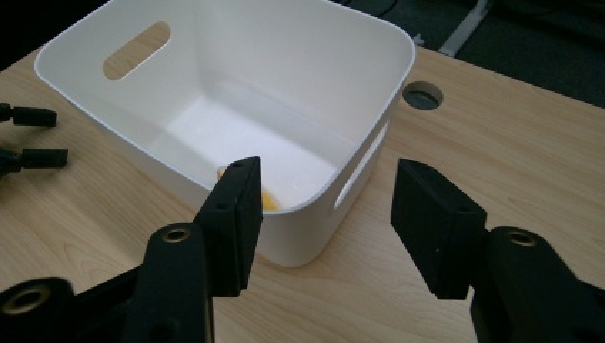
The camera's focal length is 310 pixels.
**Question:** Work out whether pixel (278, 262) or pixel (520, 113) is the more distant one.
**Answer:** Pixel (520, 113) is deeper.

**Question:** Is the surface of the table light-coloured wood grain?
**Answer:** Yes, the table has a light wood-grain surface.

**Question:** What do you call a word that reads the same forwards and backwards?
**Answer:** A word that reads the same in both directions is called a palindrome.

**Question:** In this picture, how far from the camera is pixel (360, 135)? No need to be exact.
**Answer:** It's about 331mm away.

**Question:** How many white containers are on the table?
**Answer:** Just one.

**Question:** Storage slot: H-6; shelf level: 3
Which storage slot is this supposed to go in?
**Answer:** Slot H-6.

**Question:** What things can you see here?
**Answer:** I can see a white container with something yellow partly visible in it, a wood-grain table with a round hole, black gripper fingers in front, and some black parts at the left edge.

**Question:** how far away is pixel (196, 312) from the camera in this shot
No need to be exact.
**Answer:** Roughly 51mm.

**Question:** What depth does the camera see the bin seen at (357, 86) at? No need to be exact.
**Answer:** That's 295mm.

